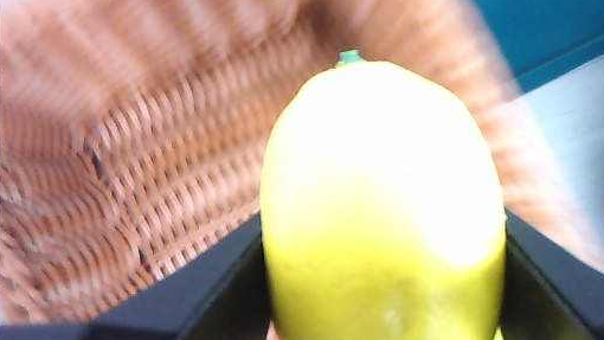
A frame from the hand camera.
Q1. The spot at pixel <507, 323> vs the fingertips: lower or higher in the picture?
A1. The spot at pixel <507, 323> is lower in the picture.

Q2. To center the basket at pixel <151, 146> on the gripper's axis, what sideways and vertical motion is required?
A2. Aligning the claw with the basket at pixel <151, 146> in gripper coordinates takes 0.107 m left and 0.031 m down.

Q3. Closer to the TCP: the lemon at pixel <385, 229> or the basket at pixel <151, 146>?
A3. Of the lemon at pixel <385, 229> and the basket at pixel <151, 146>, the manipulator's fingertips sit nearer to the lemon.

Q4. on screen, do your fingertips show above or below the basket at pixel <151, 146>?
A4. In the frame, the fingertips are below the basket at pixel <151, 146>.

